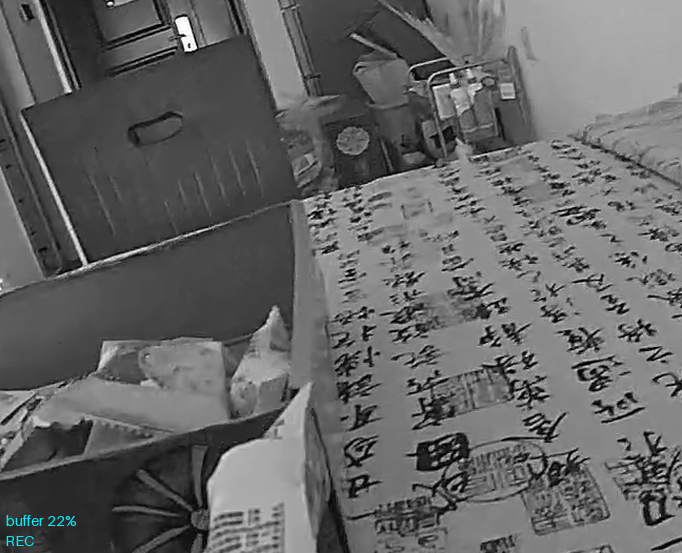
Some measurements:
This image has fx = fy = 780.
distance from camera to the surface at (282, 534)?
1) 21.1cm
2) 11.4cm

2

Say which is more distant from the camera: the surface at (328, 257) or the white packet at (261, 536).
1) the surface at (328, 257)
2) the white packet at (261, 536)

1

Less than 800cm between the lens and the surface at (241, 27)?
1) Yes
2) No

1

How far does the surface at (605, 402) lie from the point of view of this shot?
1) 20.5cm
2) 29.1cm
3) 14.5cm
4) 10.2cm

2

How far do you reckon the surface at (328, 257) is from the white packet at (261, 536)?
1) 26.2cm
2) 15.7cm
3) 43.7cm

3

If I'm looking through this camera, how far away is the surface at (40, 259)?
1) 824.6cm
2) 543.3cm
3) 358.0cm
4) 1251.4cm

3

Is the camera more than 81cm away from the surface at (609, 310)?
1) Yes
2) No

2

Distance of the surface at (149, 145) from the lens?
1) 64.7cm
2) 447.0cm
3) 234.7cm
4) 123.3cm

4

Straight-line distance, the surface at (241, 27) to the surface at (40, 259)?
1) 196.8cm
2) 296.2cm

1

